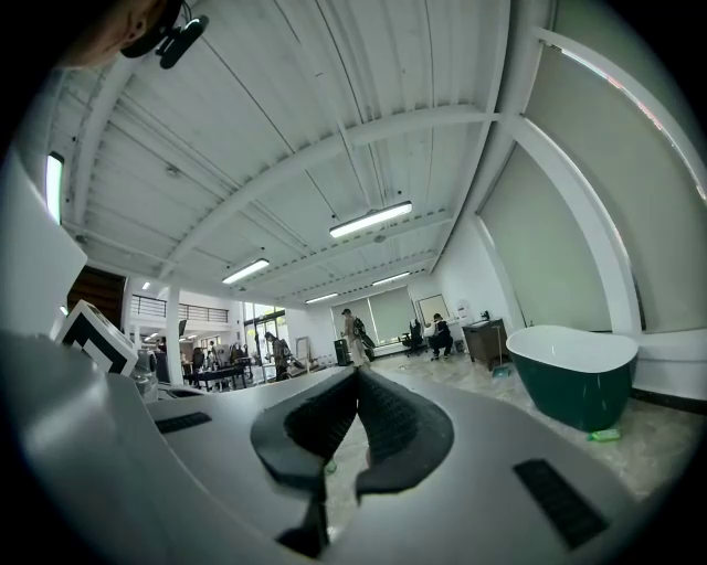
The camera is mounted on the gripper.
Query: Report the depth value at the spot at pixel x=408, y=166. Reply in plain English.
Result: The distance between the lens and the spot at pixel x=408, y=166 is 183 centimeters.
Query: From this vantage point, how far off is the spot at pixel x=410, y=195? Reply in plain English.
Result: The spot at pixel x=410, y=195 appears at a camera distance of 237 centimeters.
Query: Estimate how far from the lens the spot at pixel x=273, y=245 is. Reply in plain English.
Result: The image puts the spot at pixel x=273, y=245 at a depth of 277 centimeters.
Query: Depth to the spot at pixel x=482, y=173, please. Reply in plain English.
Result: The range from the camera to the spot at pixel x=482, y=173 is 176 centimeters.
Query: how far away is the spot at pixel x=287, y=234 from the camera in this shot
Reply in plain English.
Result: The spot at pixel x=287, y=234 sits 260 centimeters from the camera.
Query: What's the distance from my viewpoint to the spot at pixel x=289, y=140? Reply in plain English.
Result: The spot at pixel x=289, y=140 sits 125 centimeters from the camera.
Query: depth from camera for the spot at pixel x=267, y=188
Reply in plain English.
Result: The camera sees the spot at pixel x=267, y=188 at a depth of 149 centimeters.
